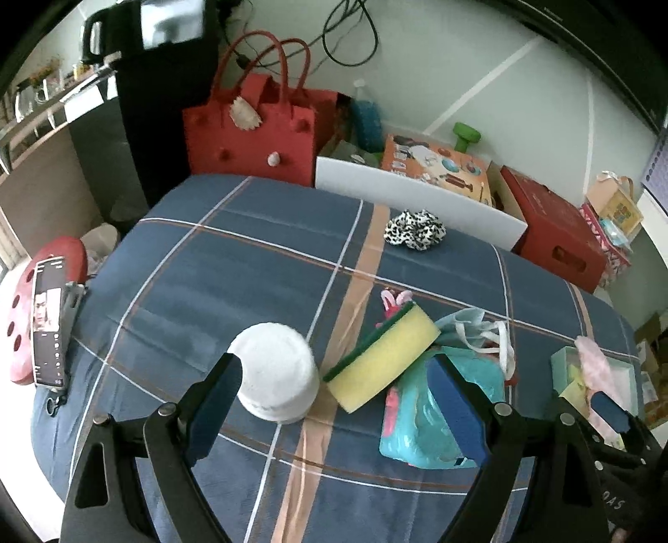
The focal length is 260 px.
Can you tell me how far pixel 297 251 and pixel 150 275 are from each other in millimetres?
189

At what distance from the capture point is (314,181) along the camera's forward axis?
0.444 meters

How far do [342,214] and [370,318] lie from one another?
17.1 centimetres

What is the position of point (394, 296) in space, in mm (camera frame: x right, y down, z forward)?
(66, 10, 266)

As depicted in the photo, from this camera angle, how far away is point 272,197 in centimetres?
37.1

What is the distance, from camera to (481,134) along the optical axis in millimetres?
512

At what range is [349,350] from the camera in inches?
9.54

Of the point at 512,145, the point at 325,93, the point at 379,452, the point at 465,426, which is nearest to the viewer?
the point at 465,426

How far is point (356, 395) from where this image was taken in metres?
0.142

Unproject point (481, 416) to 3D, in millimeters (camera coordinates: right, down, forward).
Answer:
(47, 41, 64)

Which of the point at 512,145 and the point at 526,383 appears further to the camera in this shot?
the point at 512,145

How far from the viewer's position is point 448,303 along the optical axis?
11.33 inches

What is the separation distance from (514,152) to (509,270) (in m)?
0.447

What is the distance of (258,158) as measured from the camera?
432 millimetres

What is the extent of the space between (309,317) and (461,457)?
189 mm

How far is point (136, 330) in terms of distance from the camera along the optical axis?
0.706 ft

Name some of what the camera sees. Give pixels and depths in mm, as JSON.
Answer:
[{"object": "teal pouch", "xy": [434, 418], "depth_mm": 134}]

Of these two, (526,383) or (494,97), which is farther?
(494,97)
